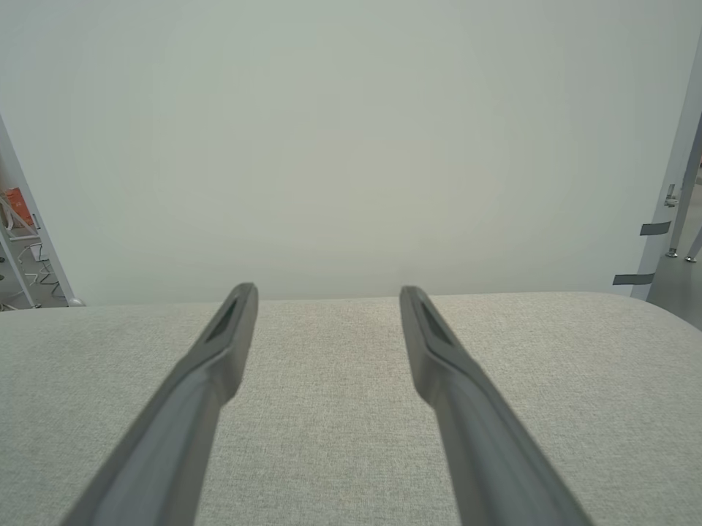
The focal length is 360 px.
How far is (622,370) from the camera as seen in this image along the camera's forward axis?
0.34 meters

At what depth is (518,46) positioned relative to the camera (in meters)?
0.51

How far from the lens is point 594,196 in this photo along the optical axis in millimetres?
595

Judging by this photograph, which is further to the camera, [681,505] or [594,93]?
[594,93]

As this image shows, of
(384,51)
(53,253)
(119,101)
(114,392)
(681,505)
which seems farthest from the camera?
(53,253)

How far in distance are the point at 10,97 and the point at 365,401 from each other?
844 millimetres

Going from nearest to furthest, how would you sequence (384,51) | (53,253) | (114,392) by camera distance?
(114,392) → (384,51) → (53,253)

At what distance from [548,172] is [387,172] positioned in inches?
9.71

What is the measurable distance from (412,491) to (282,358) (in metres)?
0.17

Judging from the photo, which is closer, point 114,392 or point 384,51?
point 114,392

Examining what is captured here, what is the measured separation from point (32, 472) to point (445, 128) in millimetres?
625

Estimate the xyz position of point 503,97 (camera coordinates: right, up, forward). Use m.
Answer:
(0.221, 0.242, 0.542)

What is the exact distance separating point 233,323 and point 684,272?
1.74 meters

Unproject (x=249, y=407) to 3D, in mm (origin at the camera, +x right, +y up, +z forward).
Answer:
(-87, -124, 302)

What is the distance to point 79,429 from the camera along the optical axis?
0.920 feet

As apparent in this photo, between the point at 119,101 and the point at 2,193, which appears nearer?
the point at 119,101

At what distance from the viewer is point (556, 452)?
0.855ft

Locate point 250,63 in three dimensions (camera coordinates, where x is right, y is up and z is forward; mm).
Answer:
(-158, 315, 549)

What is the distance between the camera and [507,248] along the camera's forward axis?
64.3cm

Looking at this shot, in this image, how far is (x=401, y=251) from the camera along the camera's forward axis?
2.169ft

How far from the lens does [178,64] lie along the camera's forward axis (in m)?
0.56

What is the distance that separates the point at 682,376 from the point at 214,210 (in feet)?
2.19

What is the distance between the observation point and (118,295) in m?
0.77
